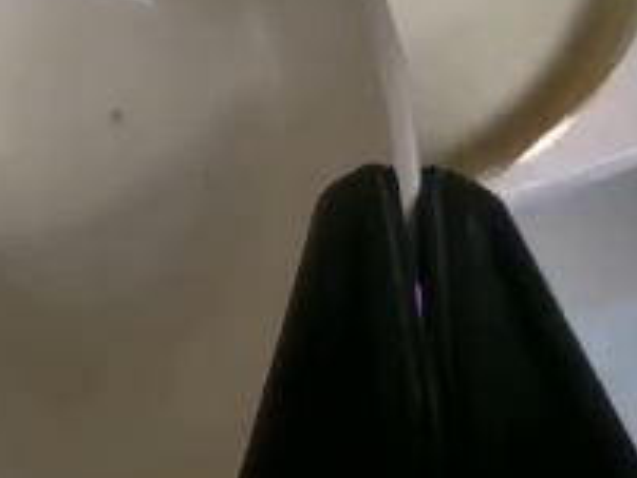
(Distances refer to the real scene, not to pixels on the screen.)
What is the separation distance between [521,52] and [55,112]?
0.143 meters

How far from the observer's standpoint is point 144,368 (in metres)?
0.182

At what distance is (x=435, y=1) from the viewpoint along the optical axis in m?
0.292

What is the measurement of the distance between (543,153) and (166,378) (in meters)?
0.136

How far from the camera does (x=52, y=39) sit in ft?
0.595

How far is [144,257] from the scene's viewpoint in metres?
0.184

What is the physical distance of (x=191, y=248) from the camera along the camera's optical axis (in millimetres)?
180

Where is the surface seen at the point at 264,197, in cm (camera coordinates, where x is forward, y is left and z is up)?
(17.0, 0.9, 0.7)

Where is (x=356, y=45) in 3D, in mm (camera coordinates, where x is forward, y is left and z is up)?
(139, -5, 26)

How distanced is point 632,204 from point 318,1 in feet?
1.334

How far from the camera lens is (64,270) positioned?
187 mm

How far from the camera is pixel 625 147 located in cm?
26.6

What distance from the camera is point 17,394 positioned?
18.5cm

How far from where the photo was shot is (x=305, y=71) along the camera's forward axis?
0.522ft

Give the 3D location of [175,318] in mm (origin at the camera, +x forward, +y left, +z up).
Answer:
(181, 24, -14)

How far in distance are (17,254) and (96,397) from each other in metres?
0.030

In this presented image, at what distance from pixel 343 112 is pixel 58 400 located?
7.5 cm
